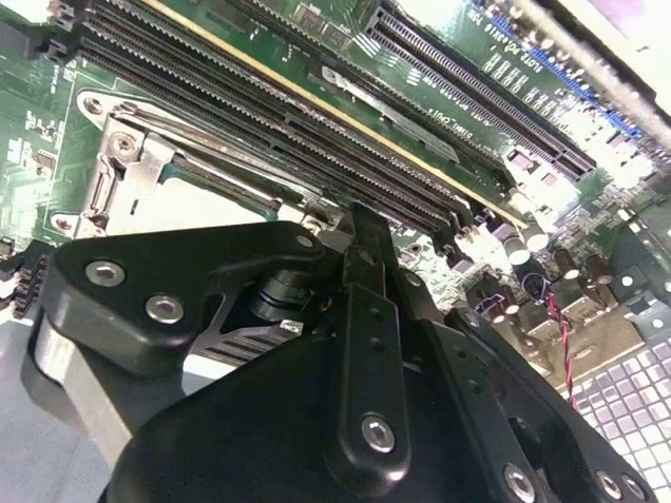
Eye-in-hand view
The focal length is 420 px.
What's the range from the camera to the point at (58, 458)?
6.7 inches.

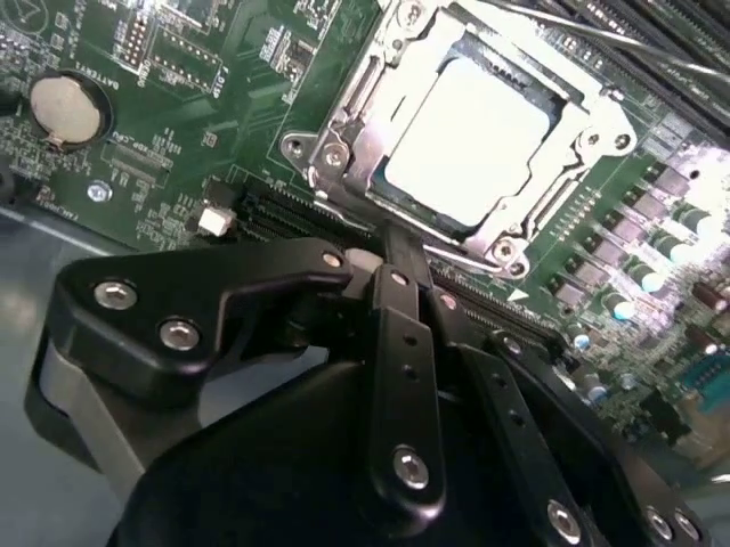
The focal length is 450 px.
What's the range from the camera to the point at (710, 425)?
7.8 inches.

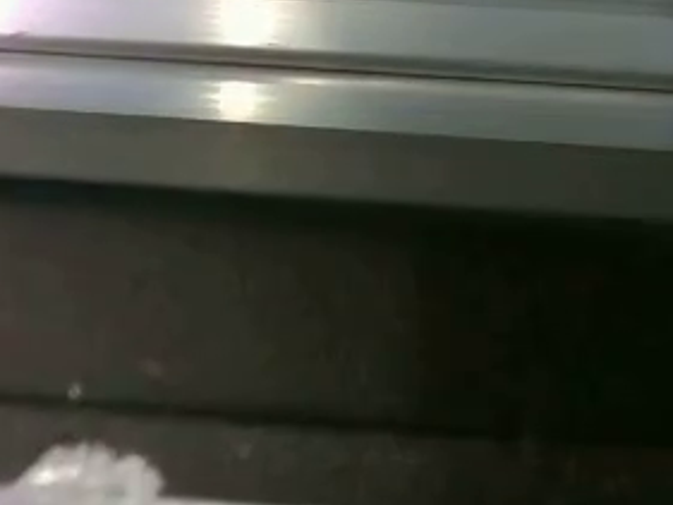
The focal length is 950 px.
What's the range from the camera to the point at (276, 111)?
8.5 inches.

